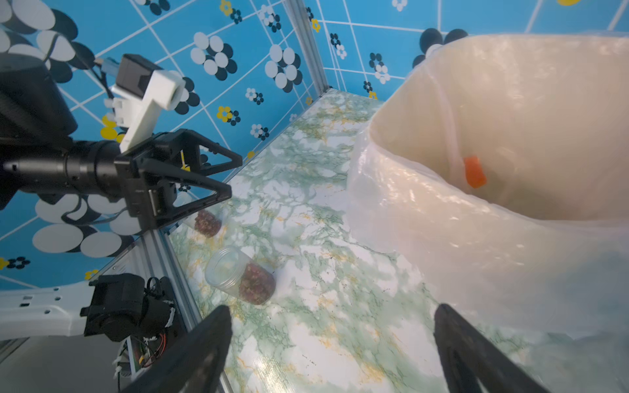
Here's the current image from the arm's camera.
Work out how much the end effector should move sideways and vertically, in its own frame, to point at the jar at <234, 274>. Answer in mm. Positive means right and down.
(-152, 183)
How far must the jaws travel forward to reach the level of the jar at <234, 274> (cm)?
19.8
